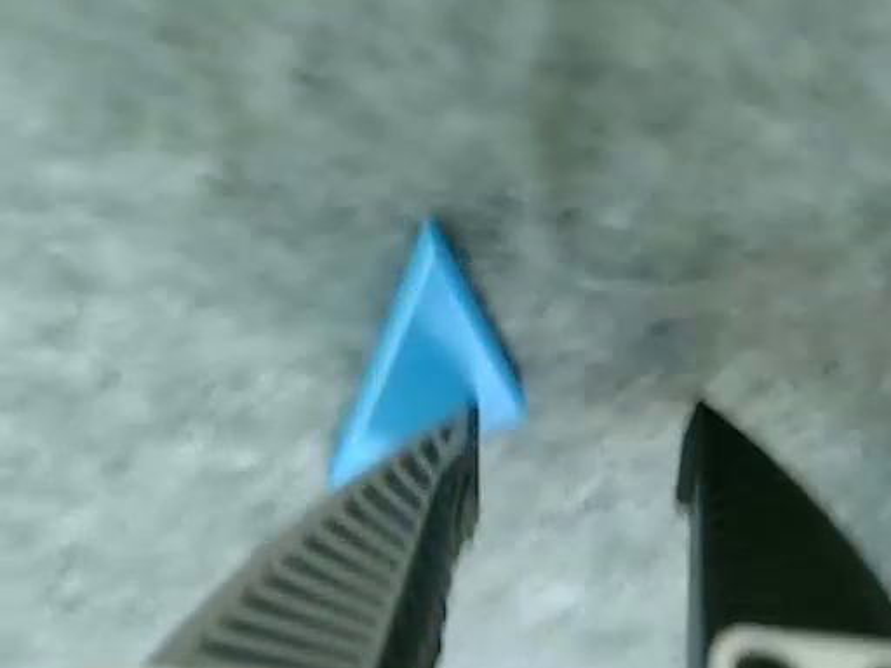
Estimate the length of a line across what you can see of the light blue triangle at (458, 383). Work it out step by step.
Real size ~ 2.3 cm
Opposite edges: (374, 350), (521, 408)
Apparent size = sqrt((521 - 374)**2 + (408 - 350)**2) = 158 px
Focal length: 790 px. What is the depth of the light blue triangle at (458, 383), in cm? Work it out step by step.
Depth = focal length * real size / apparent size = 790 * 2.3 / 158 = 11.5 cm
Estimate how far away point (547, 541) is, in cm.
13.6
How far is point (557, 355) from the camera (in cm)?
11.8
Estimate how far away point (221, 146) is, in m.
0.097
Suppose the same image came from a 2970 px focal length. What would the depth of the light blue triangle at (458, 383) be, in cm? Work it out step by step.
Depth = focal length * real size / apparent size = 2970 * 2.3 / 158 = 43.2 cm
